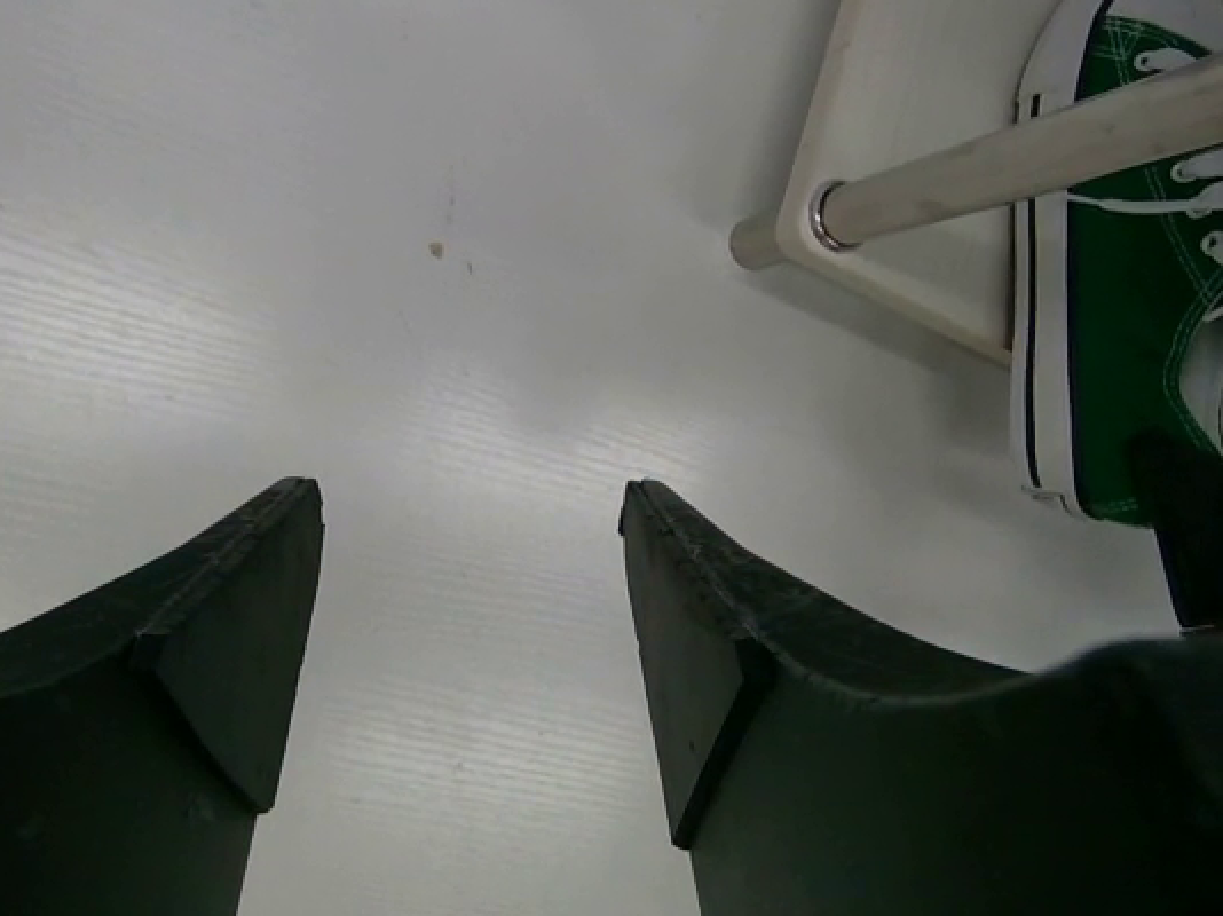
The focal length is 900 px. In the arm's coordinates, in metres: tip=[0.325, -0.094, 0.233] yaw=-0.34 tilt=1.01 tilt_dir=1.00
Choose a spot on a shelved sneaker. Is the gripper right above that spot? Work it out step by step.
Shelved sneaker: pixel (1123, 275)
Going straight down, the gripper lands at: (302, 479)
Gap right in the picture ≈ 0.321 m
Gap up in the picture ≈ 0.080 m
Picture right, in the arm's axes = (cos(yaw), sin(yaw)) = (cos(-0.34), sin(-0.34)) = (0.943, -0.333)
Picture up, in the arm's axes = (-sin(yaw), cos(yaw)) = (0.333, 0.943)
Move = gap right · picture right + gap up · picture up = 0.321 · (0.943, -0.333) + 0.080 · (0.333, 0.943) = (0.329, -0.031) m
New position = tip + move = (0.325, -0.094) + (0.329, -0.031) = (0.654, -0.125) m
Length of the move = √(0.329² + (-0.031)²) = 0.330 m
Lined up (within 0.02 m)? 0.330 ≥ 0.02, so no
